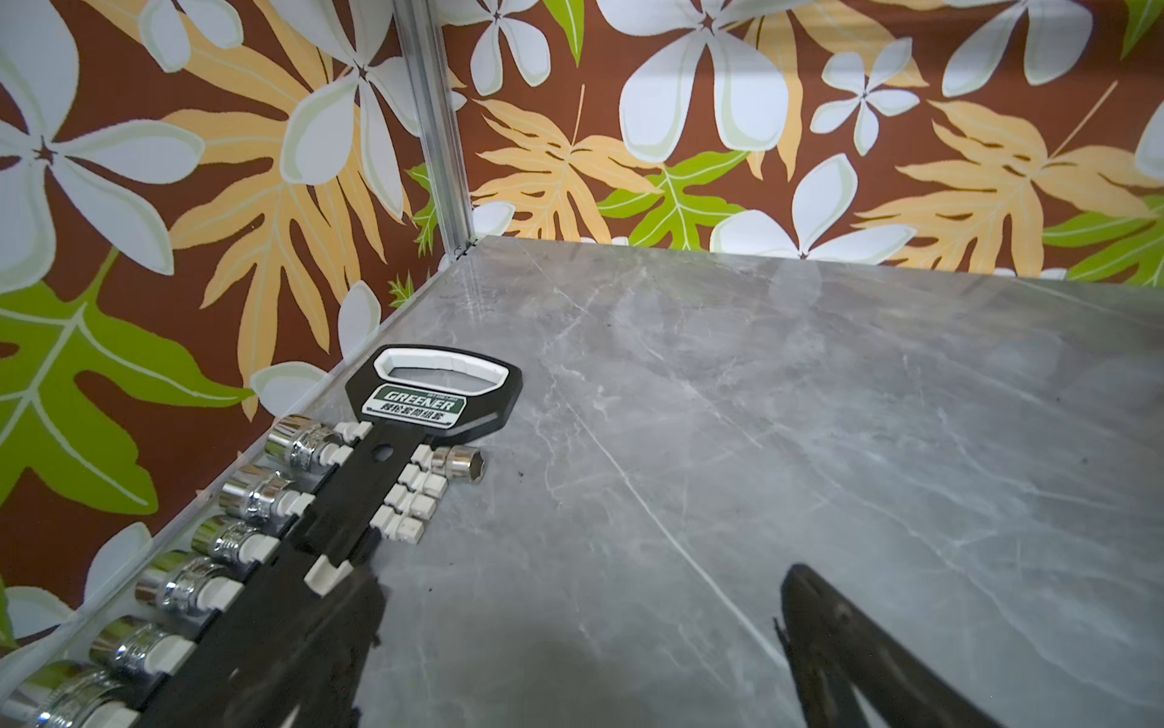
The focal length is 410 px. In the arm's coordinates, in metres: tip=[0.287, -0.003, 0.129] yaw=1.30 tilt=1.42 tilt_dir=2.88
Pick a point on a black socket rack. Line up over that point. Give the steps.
Black socket rack: pixel (379, 465)
Where the gripper would land: below the image
Error right in the image ≈ -0.127 m
Error up in the image ≈ 0.127 m
Image right, in the arm's axes = (cos(yaw), sin(yaw)) = (cos(1.30), sin(1.30)) = (0.267, 0.964)
Image up, in the arm's axes = (-sin(yaw), cos(yaw)) = (-0.964, 0.267)
Move = error right · image right + error up · image up = -0.127 · (0.267, 0.964) + 0.127 · (-0.964, 0.267) = (-0.156, -0.089) m
Target = tip + move = (0.287, -0.003) + (-0.156, -0.089) = (0.131, -0.092) m
Distance to move = √((-0.156)² + (-0.089)²) = 0.180 m
Lined up already (within 0.02 m)? 0.180 ≥ 0.02, so no
